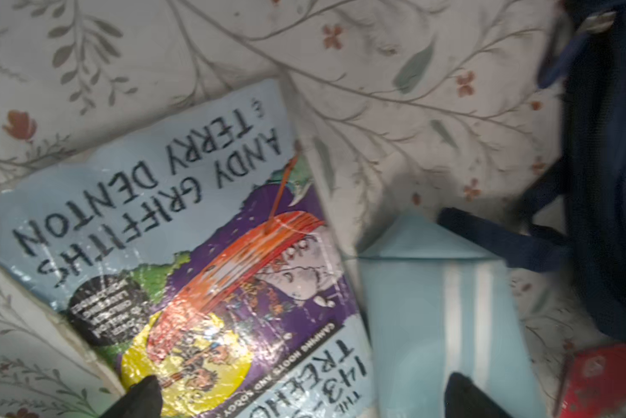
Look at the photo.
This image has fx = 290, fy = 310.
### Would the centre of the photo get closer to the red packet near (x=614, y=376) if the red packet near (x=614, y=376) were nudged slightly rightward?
no

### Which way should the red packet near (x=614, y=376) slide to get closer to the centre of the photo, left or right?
left

